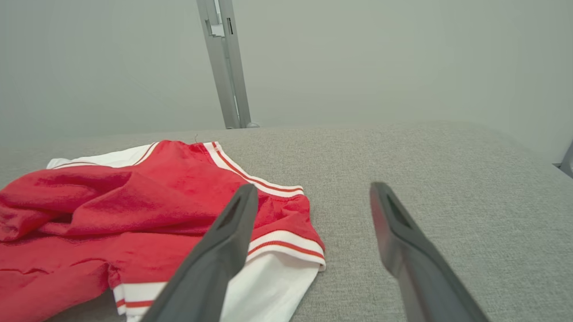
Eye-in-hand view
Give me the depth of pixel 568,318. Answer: Depth: 6.5 inches.
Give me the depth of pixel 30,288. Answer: Depth: 7.0 inches.
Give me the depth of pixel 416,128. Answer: Depth: 16.9 inches.
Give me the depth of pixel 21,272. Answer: Depth: 8.0 inches.
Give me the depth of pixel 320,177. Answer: Depth: 12.5 inches.
